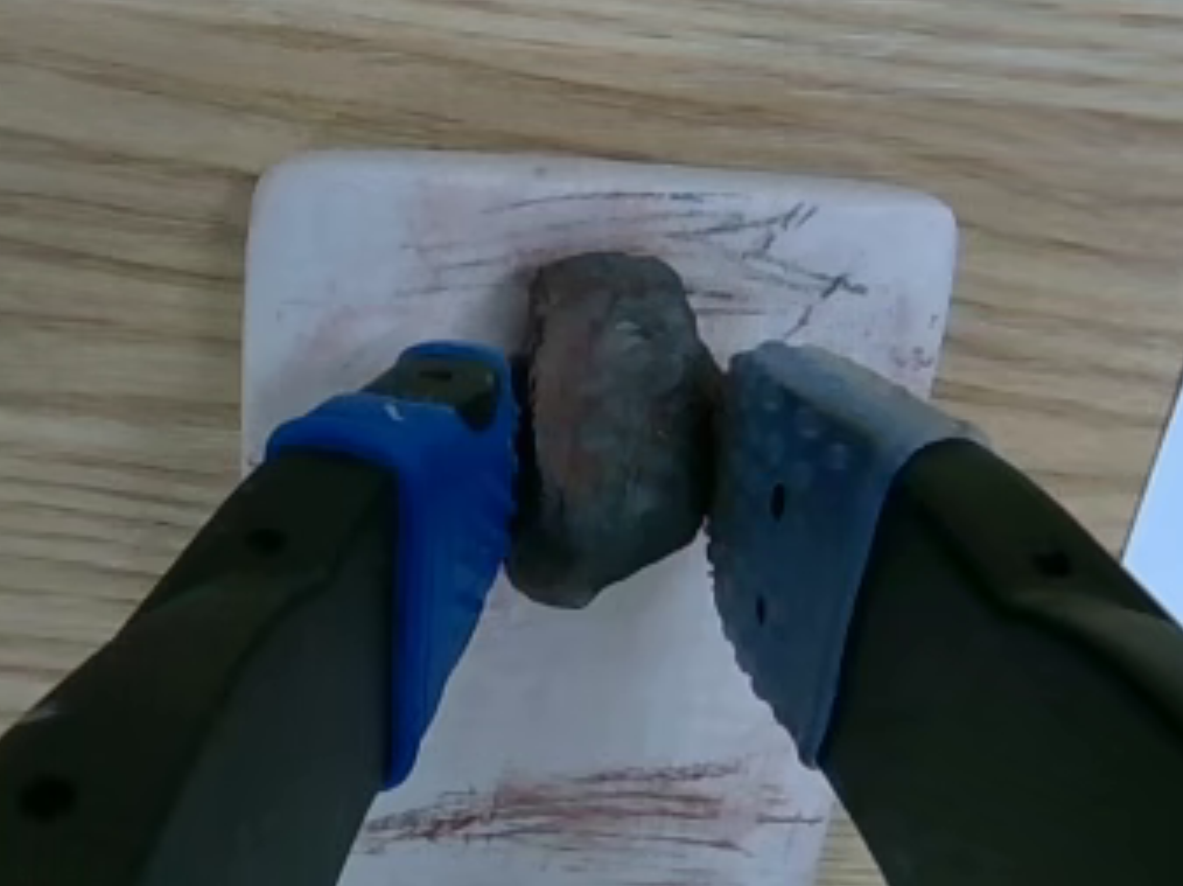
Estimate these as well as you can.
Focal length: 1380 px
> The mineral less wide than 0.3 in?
no
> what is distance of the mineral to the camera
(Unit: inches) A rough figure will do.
5
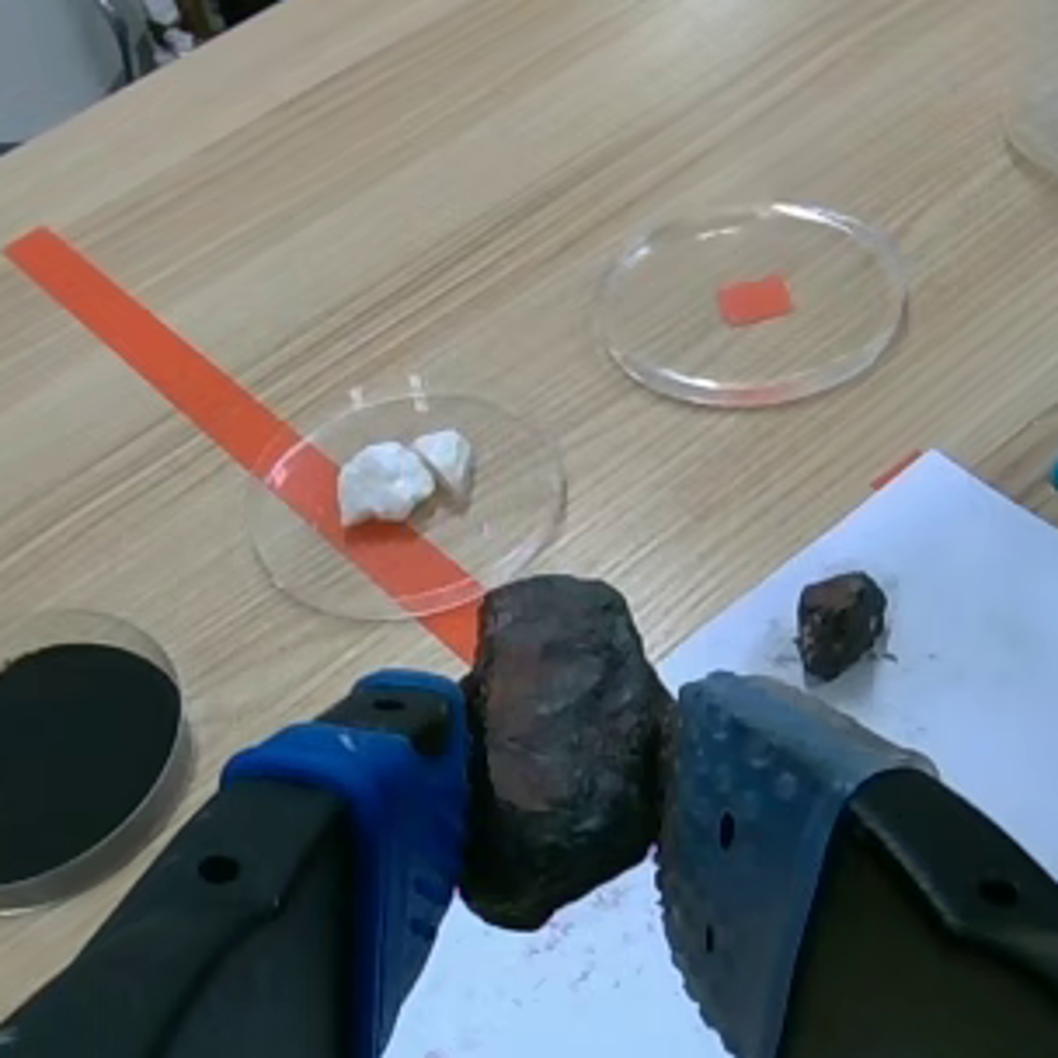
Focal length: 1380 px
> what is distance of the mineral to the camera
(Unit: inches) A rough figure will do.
5
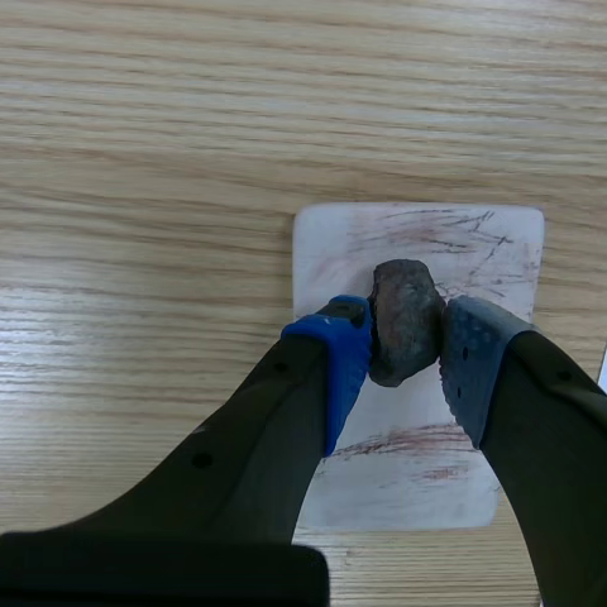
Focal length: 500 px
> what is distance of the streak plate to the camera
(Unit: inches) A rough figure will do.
5
